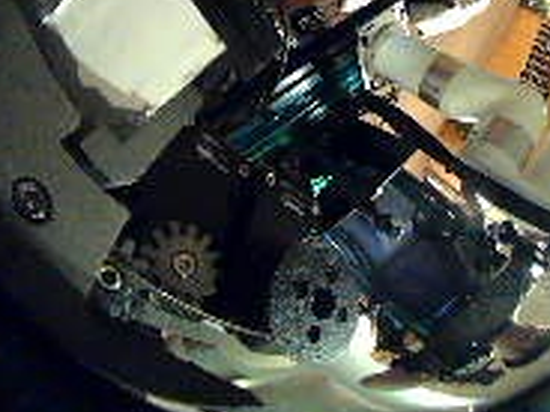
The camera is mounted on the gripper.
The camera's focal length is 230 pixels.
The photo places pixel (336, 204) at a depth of 0.43 m.
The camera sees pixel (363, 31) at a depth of 0.27 m.
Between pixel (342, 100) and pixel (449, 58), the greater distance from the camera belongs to pixel (342, 100).
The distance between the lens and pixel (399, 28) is 0.28 m.
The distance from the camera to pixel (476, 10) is 0.38 m.
